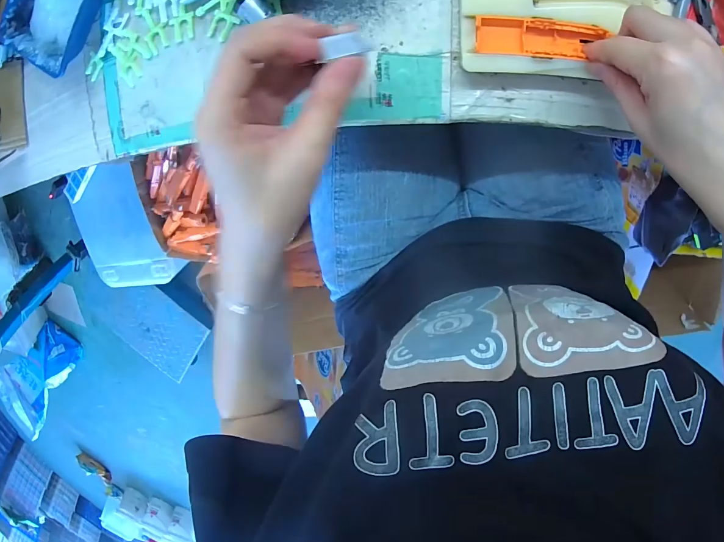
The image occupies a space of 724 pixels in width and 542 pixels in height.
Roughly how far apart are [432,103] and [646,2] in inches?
6.44

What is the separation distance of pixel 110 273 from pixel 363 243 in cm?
91.2

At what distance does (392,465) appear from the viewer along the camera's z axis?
0.556 ft

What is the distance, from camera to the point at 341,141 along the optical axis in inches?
13.16

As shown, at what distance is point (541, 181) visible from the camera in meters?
0.320

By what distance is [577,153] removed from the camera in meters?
0.303

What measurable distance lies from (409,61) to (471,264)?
187 mm

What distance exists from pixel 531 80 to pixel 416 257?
0.191 m

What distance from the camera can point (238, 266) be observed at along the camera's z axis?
0.204m

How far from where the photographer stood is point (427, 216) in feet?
1.204

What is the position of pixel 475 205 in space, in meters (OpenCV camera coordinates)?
(0.113, -0.066, 0.360)

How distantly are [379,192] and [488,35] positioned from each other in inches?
7.49

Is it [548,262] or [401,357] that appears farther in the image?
[548,262]

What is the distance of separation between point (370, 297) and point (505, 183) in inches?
6.97

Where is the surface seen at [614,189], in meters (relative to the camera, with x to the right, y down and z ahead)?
(0.259, -0.086, 0.318)

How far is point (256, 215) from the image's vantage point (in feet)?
0.570

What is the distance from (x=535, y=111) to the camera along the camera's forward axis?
209mm

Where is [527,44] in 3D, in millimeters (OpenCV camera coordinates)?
(88, -132, 171)

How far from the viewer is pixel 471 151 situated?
0.348 metres
